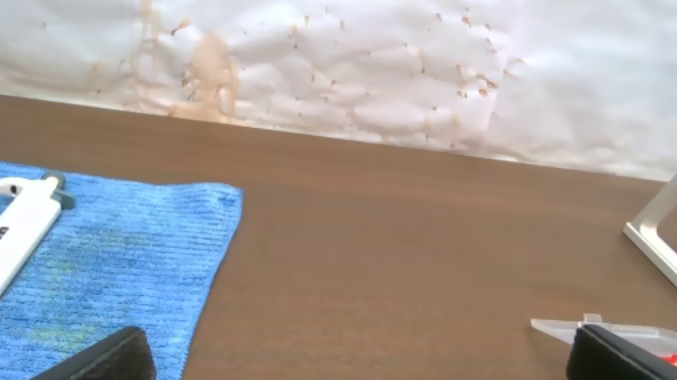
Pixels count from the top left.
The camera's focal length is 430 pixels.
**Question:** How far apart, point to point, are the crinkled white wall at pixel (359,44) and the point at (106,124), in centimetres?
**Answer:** Close to 34.3 cm.

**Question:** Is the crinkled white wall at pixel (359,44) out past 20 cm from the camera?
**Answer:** Yes

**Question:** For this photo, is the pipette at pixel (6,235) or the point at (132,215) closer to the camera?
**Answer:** the pipette at pixel (6,235)

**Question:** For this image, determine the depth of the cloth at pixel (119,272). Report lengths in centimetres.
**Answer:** Approximately 33.4 cm.

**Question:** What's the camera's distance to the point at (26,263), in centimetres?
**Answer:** Its depth is about 32.8 cm.

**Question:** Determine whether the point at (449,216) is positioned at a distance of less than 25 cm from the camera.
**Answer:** No

